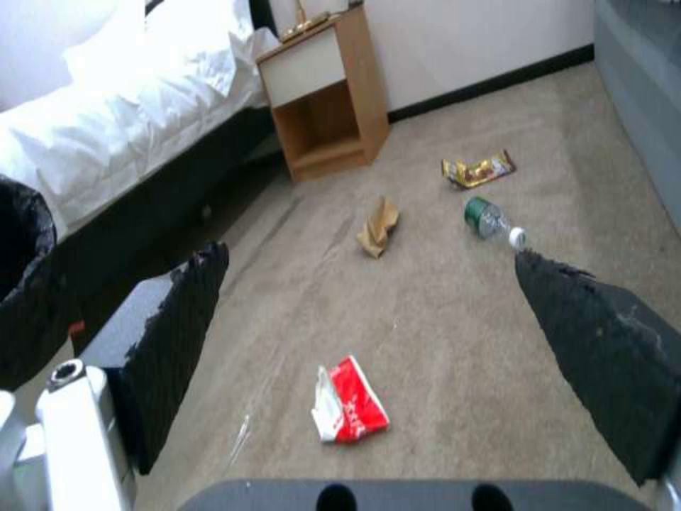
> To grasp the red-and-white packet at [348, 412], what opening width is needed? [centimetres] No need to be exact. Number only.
11
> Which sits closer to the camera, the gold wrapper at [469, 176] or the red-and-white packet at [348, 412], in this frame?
red-and-white packet
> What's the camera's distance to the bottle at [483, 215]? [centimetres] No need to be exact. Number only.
77
